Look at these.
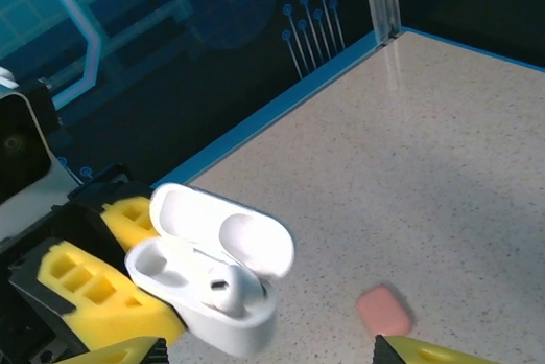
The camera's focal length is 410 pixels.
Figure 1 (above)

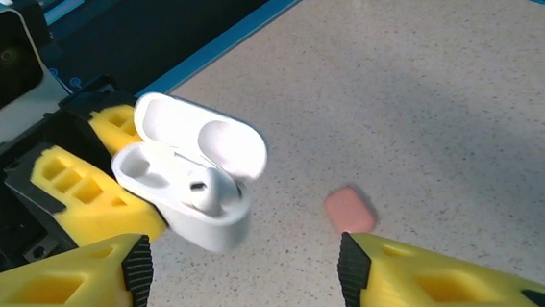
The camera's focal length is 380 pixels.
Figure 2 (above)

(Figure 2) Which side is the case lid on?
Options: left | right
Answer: left
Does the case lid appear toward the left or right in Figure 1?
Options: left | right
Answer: left
